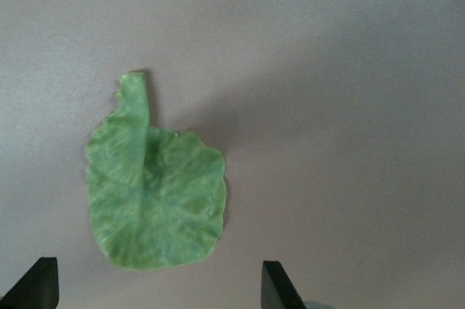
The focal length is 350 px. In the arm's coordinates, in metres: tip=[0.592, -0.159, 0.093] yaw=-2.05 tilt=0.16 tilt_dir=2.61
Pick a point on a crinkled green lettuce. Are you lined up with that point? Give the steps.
Crinkled green lettuce: pixel (154, 179)
Spot straight below the gripper: (169, 201)
Error right in the picture ≈ -0.010 m
Error up in the picture ≈ 0.017 m
Picture right, in the arm's axes = (cos(yaw), sin(yaw)) = (cos(-2.05), sin(-2.05)) = (-0.461, -0.887)
Picture up, in the arm's axes = (-sin(yaw), cos(yaw)) = (0.887, -0.461)
Move = error right × picture right + error up × picture up = -0.010 × (-0.461, -0.887) + 0.017 × (0.887, -0.461) = (0.020, 0.001) m
Goal = tip + move = (0.592, -0.159) + (0.020, 0.001) = (0.612, -0.158) m
Distance to move = √(0.020² + 0.001²) = 0.02002 m
Lined up (within 0.02 m)? 0.02002 ≥ 0.02, so no
